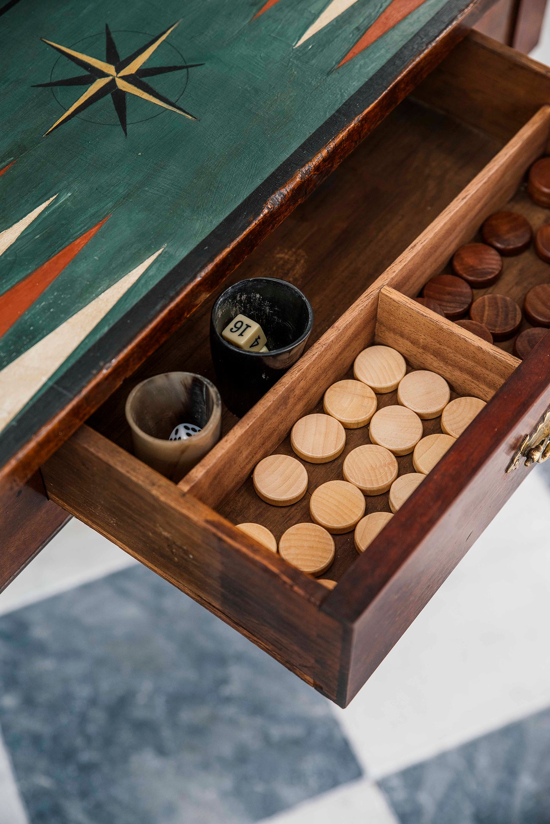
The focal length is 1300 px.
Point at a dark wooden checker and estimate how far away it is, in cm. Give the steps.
Location: (507, 232)
Opposite edges: (483, 223), (530, 242)
Size in pixels = √((530 - 483)² + (242 - 223)²) = 51 px
True size ≈ 3.2 cm
Depth = focal length · true size / size in pixels = 1300 · 3.2 / 51 = 81.6 cm
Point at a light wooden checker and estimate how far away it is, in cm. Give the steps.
Location: (396, 429)
Opposite edges: (370, 422), (421, 436)
Size in pixels = √((421 - 370)² + (436 - 422)²) = 53 px
True size ≈ 3.1 cm
Depth = focal length · true size / size in pixels = 1300 · 3.1 / 53 = 76.0 cm
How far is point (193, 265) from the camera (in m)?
0.707
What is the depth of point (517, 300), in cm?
82.1
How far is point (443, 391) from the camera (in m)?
0.759
